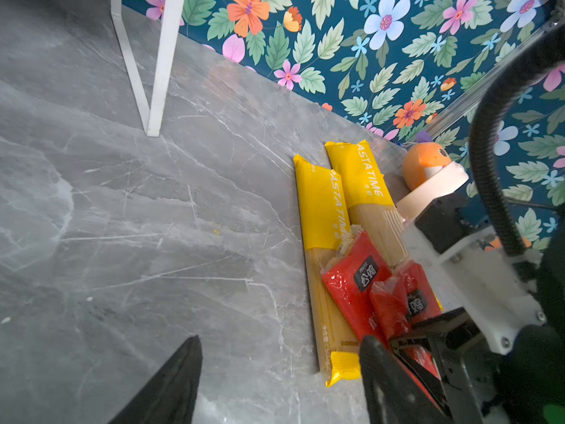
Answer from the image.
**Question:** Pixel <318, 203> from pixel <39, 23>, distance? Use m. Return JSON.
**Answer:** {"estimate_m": 0.37}

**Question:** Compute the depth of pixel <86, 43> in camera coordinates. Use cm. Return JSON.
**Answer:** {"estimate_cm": 28}

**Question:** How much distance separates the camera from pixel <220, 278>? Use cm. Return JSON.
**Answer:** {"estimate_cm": 23}

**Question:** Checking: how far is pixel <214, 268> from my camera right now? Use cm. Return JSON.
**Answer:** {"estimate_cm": 23}

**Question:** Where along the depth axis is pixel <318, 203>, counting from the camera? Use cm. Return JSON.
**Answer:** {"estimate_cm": 33}

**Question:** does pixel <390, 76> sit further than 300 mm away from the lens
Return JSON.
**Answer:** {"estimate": true}

